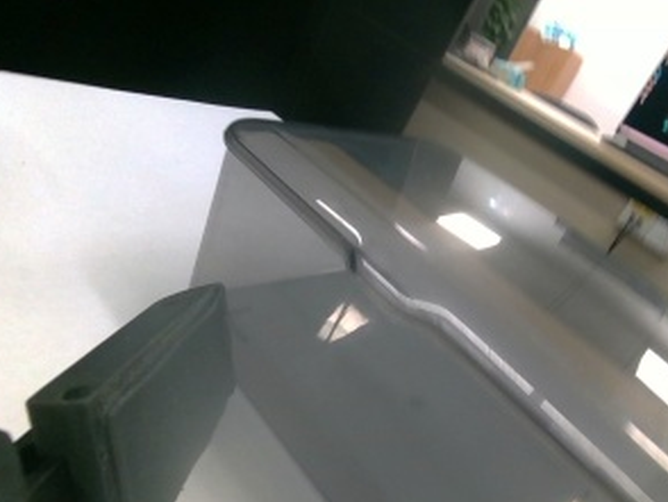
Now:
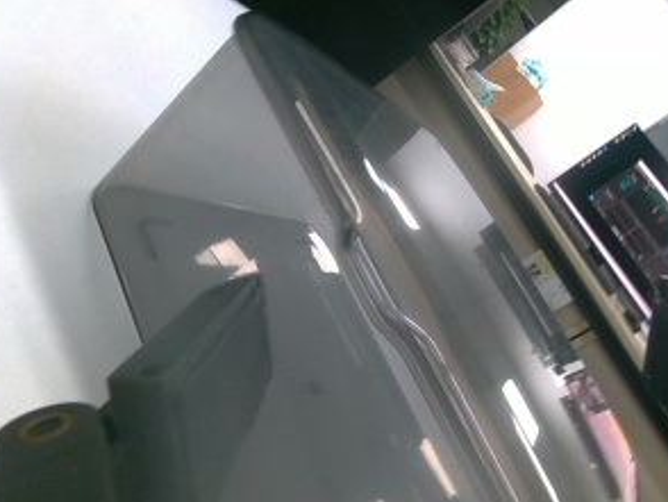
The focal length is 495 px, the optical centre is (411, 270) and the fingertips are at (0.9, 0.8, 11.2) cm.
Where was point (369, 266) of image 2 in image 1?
[376, 276]
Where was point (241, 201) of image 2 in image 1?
[296, 269]
